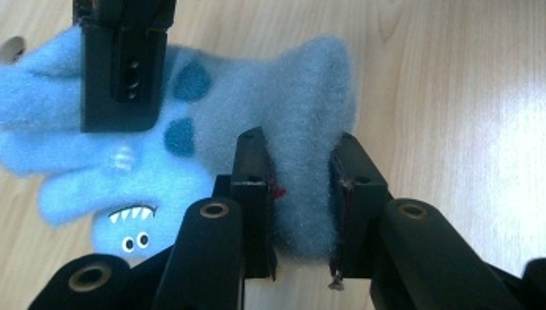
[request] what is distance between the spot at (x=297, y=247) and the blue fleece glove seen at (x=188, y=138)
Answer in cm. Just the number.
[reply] 5
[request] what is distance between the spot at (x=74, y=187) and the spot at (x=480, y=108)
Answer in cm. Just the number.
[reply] 20
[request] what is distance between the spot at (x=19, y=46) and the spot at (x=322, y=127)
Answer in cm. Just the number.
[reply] 41
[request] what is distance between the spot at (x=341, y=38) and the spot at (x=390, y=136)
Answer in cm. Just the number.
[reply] 8
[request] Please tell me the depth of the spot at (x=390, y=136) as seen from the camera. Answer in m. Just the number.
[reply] 0.20
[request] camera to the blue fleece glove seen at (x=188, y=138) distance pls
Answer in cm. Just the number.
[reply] 10
